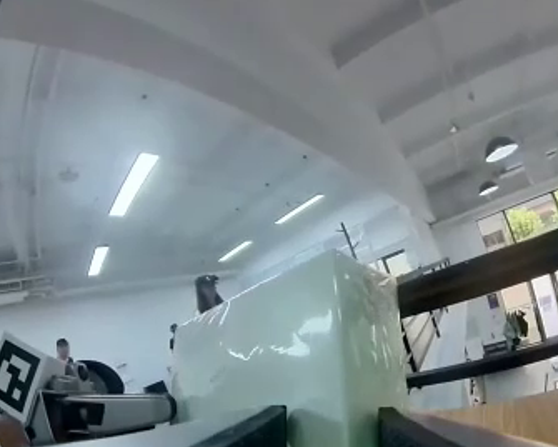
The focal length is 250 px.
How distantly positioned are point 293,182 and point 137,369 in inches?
216.47

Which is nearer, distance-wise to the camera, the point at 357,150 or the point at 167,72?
the point at 167,72

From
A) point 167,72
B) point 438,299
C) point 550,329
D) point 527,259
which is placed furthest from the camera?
point 550,329

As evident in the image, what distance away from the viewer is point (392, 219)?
5.586m

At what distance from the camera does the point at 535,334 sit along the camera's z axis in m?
4.413

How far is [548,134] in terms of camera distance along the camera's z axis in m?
4.149

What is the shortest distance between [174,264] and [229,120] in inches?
171.82

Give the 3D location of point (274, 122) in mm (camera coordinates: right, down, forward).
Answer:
(-44, -646, 1650)

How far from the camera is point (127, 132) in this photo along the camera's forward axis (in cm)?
315.5

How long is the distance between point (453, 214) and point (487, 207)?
0.933 meters

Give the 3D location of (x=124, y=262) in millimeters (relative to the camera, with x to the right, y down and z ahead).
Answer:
(-3934, 819, 6102)

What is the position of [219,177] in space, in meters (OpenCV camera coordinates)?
(-1.100, -0.849, 4.808)

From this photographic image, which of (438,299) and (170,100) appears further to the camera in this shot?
(170,100)

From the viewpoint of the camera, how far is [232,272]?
7174 millimetres

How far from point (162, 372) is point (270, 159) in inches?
207.69

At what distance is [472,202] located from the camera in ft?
18.620

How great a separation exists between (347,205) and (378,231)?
96.3 cm

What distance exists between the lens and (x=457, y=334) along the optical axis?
8.086ft

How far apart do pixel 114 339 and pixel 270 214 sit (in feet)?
15.930

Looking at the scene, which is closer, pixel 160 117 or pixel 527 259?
pixel 527 259

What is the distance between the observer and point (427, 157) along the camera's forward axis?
537.8cm

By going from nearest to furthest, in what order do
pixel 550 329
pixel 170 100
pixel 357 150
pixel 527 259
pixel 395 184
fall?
pixel 527 259
pixel 357 150
pixel 170 100
pixel 395 184
pixel 550 329

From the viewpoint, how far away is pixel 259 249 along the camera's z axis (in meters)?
6.801
